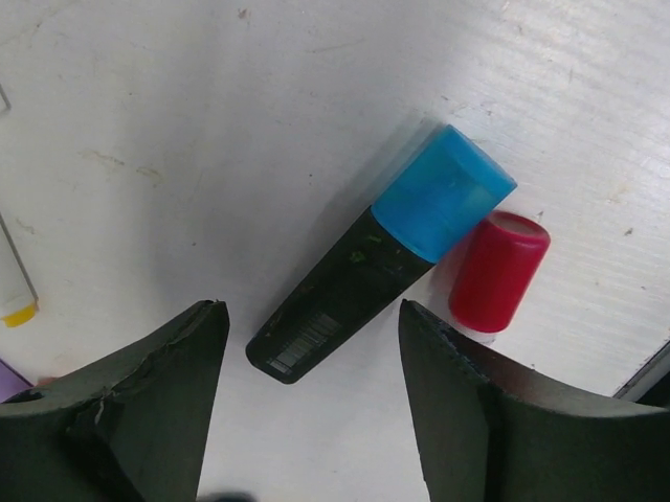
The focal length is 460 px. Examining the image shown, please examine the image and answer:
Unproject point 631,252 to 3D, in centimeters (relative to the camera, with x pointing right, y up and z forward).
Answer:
(9.6, -0.1, 15.0)

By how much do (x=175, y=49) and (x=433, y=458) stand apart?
0.408 ft

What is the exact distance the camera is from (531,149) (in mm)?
134

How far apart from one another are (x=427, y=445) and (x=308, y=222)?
0.243ft

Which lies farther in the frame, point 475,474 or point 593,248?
point 593,248

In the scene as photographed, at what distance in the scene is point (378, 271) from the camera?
0.448 ft

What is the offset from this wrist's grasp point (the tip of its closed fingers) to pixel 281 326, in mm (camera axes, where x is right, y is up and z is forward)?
(-10, -5, 3)

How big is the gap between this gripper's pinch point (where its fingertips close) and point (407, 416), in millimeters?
75

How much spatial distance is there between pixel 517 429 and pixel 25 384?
20.2 centimetres

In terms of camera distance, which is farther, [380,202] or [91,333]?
[91,333]

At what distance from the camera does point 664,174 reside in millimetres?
137

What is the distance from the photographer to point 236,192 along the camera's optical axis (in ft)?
0.468

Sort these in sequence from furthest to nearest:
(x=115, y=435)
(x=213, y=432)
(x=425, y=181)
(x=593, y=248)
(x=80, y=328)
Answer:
(x=213, y=432), (x=80, y=328), (x=593, y=248), (x=425, y=181), (x=115, y=435)

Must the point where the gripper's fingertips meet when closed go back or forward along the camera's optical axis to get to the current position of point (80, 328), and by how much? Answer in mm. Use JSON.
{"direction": "forward", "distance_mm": 23}

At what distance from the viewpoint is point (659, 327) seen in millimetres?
164

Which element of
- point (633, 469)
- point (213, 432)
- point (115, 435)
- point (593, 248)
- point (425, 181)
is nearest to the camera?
point (633, 469)

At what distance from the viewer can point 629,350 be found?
170mm

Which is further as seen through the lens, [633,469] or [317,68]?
[317,68]

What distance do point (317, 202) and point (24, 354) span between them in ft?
0.457

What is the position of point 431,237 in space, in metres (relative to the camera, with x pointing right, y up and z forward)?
(0.027, 0.004, 0.129)

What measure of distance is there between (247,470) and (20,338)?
0.115 metres

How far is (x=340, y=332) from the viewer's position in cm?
15.0

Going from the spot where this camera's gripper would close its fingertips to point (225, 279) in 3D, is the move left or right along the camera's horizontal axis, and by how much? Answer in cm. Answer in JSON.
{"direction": "left", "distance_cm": 3.0}

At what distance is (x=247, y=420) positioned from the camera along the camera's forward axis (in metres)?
0.194

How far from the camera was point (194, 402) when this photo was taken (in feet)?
0.361

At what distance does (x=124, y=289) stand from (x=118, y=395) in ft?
0.326

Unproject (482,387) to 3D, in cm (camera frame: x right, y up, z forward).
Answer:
(2.5, -2.4, 7.9)
